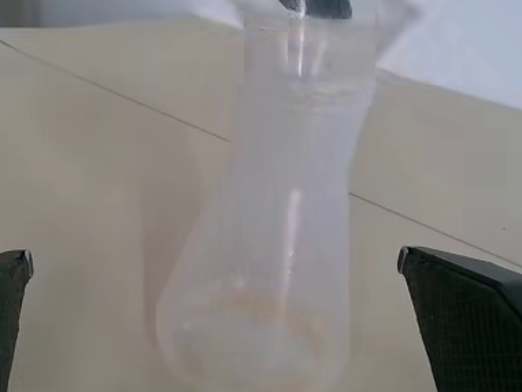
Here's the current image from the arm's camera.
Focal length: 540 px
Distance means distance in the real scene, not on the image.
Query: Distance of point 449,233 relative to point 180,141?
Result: The direct distance between point 180,141 and point 449,233 works out to 19.0 centimetres.
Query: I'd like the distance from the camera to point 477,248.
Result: The camera's distance to point 477,248 comes out to 33.6 centimetres.
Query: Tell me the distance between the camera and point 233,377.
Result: Point 233,377 lies at roughly 20.2 centimetres from the camera.
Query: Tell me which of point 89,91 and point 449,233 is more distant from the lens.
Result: Seen from the camera, of point 89,91 and point 449,233 the further one is point 89,91.
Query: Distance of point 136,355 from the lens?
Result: From where the picture was taken, point 136,355 is about 20.3 centimetres away.
